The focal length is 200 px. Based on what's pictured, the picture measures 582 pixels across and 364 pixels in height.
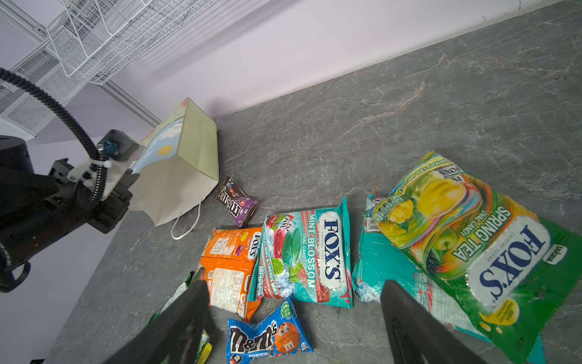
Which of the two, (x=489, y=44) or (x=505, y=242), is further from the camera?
(x=489, y=44)

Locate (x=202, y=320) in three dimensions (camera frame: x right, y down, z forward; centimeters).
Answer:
(-4.1, 6.0, 9.2)

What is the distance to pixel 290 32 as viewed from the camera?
469 mm

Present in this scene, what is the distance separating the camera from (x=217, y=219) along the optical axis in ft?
1.507

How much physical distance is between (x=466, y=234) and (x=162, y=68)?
31.74 inches

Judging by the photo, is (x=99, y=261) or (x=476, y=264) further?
(x=99, y=261)

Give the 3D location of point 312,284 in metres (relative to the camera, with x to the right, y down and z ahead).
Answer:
(0.027, 0.132, 0.269)

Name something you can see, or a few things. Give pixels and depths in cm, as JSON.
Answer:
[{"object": "teal-yellow pouch", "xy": [466, 226], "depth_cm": 19.9}]

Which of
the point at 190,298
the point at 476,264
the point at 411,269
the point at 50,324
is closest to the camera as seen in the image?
the point at 190,298

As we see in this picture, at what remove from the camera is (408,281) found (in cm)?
21.9

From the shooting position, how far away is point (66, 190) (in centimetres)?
25.8

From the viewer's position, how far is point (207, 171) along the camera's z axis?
0.474 metres

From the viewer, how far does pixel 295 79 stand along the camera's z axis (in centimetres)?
55.8

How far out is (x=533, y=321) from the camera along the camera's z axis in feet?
0.540

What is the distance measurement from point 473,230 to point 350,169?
0.188m

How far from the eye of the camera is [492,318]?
17.0 centimetres

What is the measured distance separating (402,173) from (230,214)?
34.3cm

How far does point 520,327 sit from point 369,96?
37.3cm
